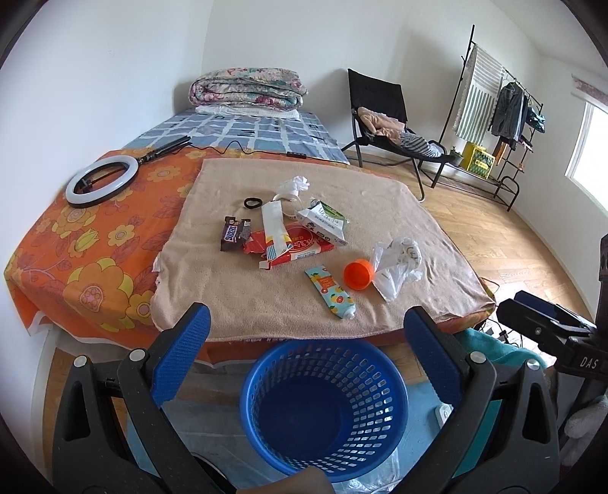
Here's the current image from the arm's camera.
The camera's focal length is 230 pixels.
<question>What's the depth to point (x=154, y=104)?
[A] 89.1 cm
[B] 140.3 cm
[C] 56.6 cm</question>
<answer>[A] 89.1 cm</answer>
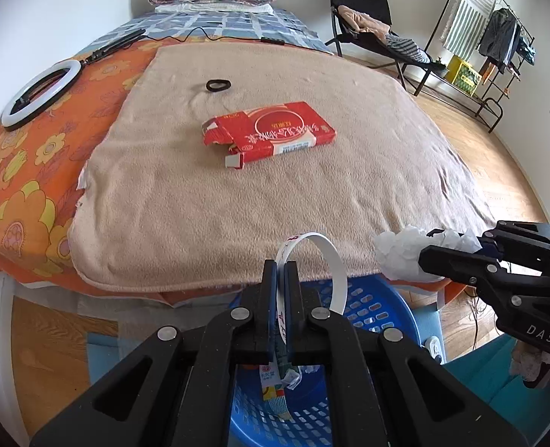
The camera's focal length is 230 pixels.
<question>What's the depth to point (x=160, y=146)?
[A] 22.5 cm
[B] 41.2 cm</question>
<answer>[A] 22.5 cm</answer>
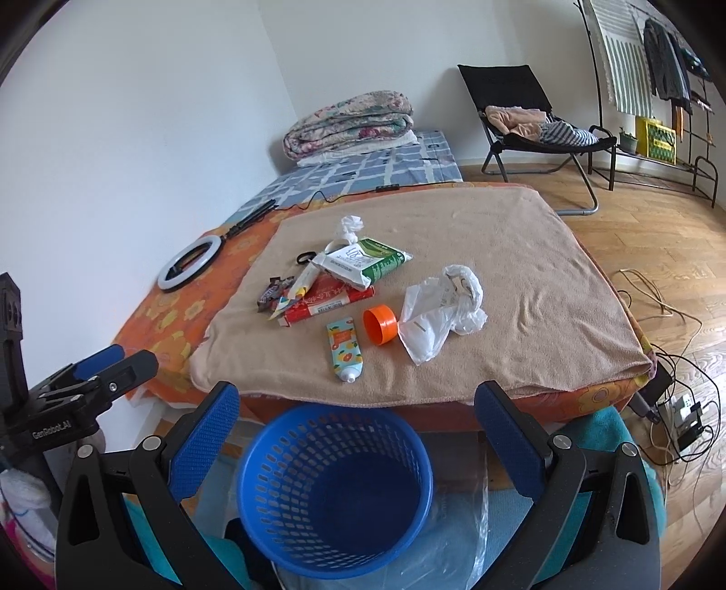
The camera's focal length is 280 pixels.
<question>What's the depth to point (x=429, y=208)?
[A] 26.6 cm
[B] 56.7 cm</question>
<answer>[B] 56.7 cm</answer>
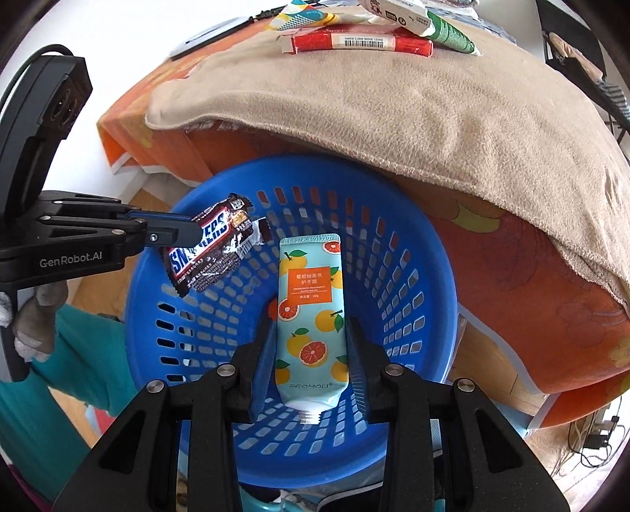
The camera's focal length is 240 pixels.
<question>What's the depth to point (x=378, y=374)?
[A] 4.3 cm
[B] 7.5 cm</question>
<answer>[B] 7.5 cm</answer>
